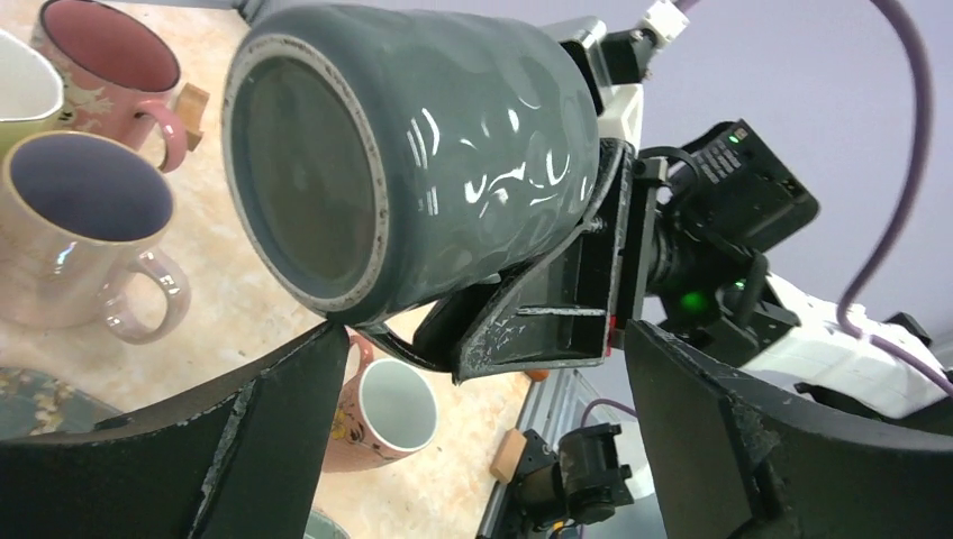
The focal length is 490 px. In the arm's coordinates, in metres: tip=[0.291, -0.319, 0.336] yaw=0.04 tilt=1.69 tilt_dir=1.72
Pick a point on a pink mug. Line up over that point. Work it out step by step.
Pink mug: at (386, 414)
Where the gripper would land: below the image
Error right in the image: about 0.116 m
Error up in the image: about 0.144 m
Image right, in the arm's axes = (cos(yaw), sin(yaw)) = (cos(0.04), sin(0.04)) = (0.999, 0.040)
Image up, in the arm's axes = (-sin(yaw), cos(yaw)) = (-0.040, 0.999)
Move = error right * image right + error up * image up = 0.116 * (0.999, 0.040) + 0.144 * (-0.040, 0.999) = (0.110, 0.148) m
New position = tip + move = (0.291, -0.319) + (0.110, 0.148) = (0.401, -0.171) m
Distance to move = sqrt(0.110^2 + 0.148^2) = 0.184 m
Lined up already (within 0.02 m)? 0.184 >= 0.02, so no
